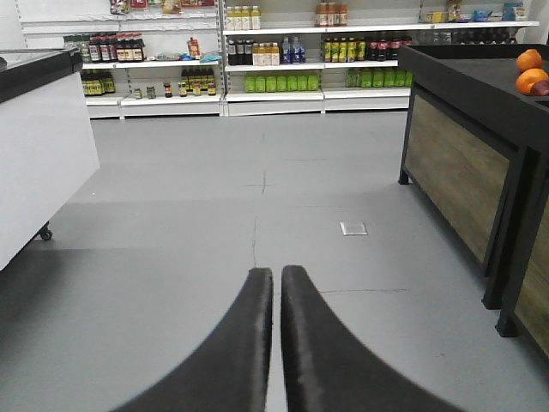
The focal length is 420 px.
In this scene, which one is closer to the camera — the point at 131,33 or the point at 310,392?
the point at 310,392

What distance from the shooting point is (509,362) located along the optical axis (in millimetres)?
1277

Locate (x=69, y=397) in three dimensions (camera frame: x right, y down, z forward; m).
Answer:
(-0.578, 0.590, 1.230)

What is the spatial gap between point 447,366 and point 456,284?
1.389ft

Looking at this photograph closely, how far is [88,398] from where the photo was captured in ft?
4.017

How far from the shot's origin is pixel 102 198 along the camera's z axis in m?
2.425

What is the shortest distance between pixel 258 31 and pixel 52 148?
260.3 centimetres

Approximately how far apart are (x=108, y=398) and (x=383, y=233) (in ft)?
4.281

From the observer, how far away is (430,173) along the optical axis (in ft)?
6.637

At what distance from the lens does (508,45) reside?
217.6 cm

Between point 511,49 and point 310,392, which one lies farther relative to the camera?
point 511,49

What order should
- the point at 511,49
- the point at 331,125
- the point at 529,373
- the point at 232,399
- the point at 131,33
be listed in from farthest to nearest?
the point at 131,33, the point at 331,125, the point at 511,49, the point at 529,373, the point at 232,399

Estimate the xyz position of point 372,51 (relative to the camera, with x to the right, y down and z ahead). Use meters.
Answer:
(0.923, -1.295, 3.918)

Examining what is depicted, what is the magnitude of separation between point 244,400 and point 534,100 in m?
1.308

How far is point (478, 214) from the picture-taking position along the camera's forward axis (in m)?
1.546

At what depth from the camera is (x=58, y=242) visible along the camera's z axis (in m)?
2.003

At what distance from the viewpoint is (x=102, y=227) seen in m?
2.117

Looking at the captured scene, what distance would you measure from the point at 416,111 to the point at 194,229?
1275 mm

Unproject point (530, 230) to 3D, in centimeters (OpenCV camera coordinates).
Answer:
(71.2, 10.6, 118.0)

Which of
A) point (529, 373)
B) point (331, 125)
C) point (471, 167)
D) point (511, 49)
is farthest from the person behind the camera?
point (331, 125)

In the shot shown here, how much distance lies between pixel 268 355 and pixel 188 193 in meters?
2.402

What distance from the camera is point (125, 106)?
3.900 m
